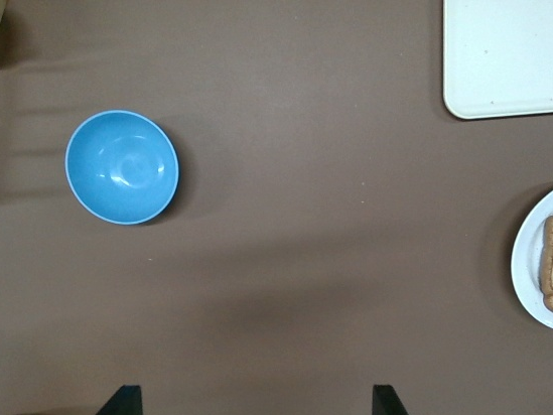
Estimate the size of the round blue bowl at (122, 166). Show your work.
Physical size ≈ 13.8 cm
Edges: (121, 110), (121, 224)
Size in the image = 224 - 110 = 114 px
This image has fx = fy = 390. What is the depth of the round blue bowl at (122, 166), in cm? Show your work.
Distance from the camera = focal length · physical size / size in the image = 390 · 13.8 / 114 = 47.2 cm
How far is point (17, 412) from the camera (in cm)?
58.4
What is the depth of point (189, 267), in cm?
54.3
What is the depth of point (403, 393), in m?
0.587
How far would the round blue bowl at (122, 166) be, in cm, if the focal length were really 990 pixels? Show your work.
Distance from the camera = focal length · physical size / size in the image = 990 · 13.8 / 114 = 119.8 cm
